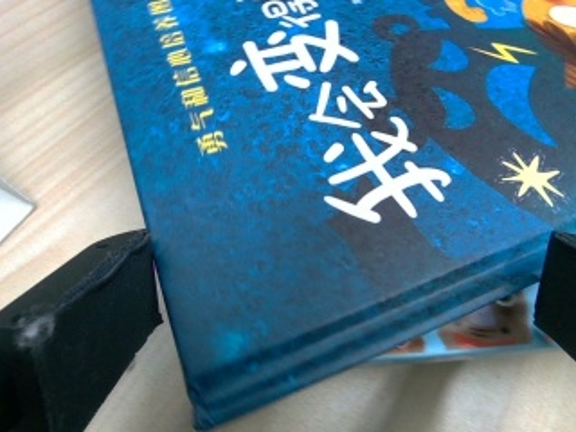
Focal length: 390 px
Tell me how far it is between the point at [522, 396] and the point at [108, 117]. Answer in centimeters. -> 18.1 cm
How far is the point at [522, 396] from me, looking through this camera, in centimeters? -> 11.6 cm
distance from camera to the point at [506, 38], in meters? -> 0.153 m
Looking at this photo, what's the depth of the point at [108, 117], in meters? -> 0.163 m
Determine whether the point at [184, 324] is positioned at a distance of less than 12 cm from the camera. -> Yes
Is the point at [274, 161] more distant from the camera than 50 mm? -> Yes
